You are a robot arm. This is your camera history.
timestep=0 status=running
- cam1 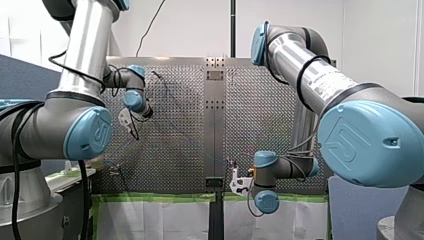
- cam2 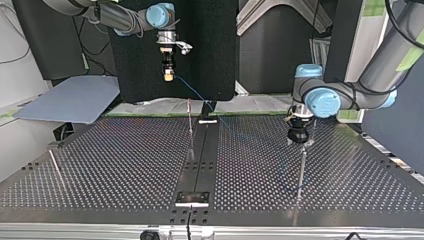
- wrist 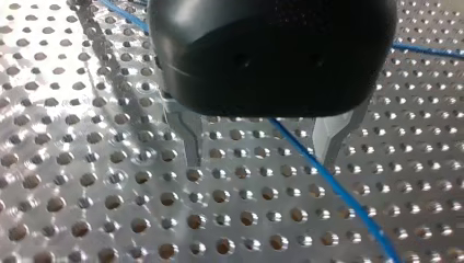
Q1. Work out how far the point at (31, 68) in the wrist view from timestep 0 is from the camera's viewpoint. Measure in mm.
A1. 221

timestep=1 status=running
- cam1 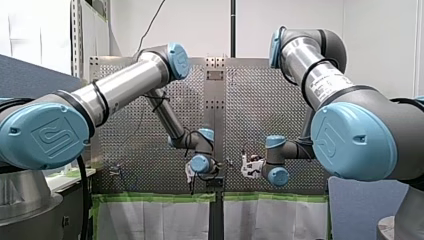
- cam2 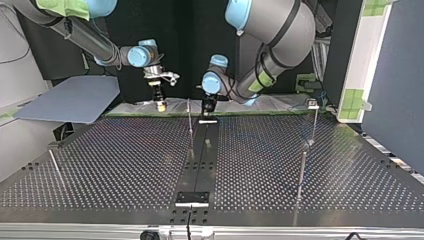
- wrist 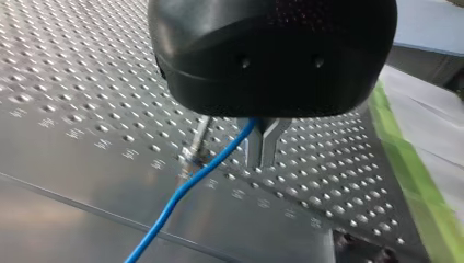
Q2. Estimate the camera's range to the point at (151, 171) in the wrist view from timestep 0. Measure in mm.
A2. 189

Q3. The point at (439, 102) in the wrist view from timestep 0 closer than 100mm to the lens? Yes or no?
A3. No

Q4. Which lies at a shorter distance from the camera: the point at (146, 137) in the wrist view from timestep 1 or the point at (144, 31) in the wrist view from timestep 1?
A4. point at (146, 137) in the wrist view from timestep 1

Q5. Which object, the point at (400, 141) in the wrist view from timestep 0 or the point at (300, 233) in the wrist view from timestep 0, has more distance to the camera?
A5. point at (400, 141) in the wrist view from timestep 0

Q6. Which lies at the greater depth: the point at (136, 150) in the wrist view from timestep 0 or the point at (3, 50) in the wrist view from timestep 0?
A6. point at (3, 50) in the wrist view from timestep 0

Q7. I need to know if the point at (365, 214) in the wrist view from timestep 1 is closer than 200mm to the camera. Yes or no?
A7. No

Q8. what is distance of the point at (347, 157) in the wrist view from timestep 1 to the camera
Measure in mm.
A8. 334

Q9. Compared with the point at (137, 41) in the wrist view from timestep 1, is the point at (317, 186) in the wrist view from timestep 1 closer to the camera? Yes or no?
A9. Yes

